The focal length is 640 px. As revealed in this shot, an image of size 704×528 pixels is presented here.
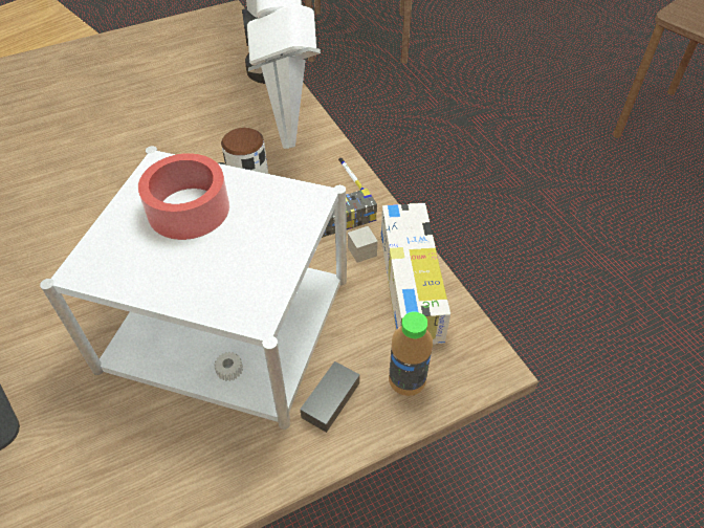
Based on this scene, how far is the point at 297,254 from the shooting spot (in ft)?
2.44

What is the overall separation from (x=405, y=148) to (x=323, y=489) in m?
1.66

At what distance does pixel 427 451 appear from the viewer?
153.4cm

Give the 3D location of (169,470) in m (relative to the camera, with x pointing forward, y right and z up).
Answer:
(0.771, -0.222, -0.251)

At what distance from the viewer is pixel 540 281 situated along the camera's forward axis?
186.9cm

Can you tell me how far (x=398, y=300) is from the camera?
850 millimetres

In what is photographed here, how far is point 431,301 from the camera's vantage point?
84.8 cm

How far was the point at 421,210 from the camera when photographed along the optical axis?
3.143ft

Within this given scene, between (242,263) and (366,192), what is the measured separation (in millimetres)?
347

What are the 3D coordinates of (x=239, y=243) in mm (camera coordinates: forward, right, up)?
(755, -134, 24)

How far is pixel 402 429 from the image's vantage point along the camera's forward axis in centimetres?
80.7

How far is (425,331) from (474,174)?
150.0 cm

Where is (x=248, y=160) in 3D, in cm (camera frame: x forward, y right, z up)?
(97.8, -15.9, 15.9)

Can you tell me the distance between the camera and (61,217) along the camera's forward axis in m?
1.05

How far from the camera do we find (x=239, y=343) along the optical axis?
873 mm
